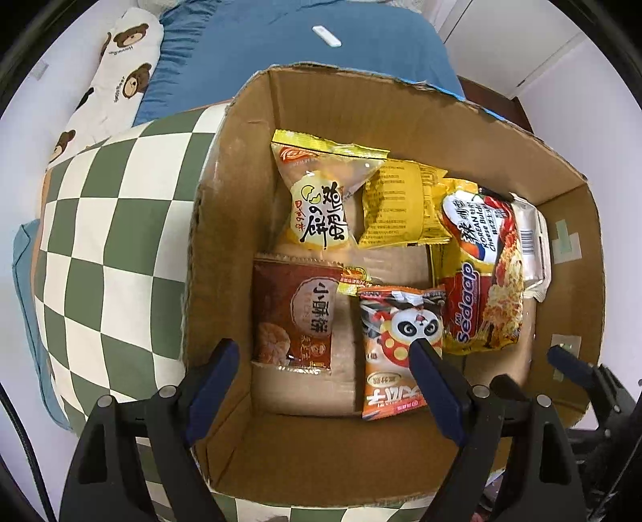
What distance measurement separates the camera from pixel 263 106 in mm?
130

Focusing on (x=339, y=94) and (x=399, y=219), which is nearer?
(x=339, y=94)

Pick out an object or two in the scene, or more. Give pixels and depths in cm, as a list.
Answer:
- noodle packet (483,277): 17.0 cm
- brown packet (297,313): 17.2 cm

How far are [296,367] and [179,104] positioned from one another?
2.635ft

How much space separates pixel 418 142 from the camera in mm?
160

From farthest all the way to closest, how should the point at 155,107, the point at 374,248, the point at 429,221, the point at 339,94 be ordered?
1. the point at 155,107
2. the point at 374,248
3. the point at 429,221
4. the point at 339,94

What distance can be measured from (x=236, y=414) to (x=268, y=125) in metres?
0.198

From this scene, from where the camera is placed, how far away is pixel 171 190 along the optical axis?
0.622 feet

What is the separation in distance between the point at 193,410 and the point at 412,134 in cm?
20.3

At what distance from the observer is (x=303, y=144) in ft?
0.514

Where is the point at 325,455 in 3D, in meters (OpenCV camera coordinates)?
(0.002, 0.121, 0.128)

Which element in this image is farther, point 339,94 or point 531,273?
point 531,273

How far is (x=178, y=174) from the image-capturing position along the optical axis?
0.626 ft

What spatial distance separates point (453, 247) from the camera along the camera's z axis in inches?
7.20

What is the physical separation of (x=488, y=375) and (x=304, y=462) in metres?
0.198

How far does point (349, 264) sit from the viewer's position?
17.7cm

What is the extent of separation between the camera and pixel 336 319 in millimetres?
189

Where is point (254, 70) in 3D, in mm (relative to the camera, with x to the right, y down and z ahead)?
(-211, -625, 562)
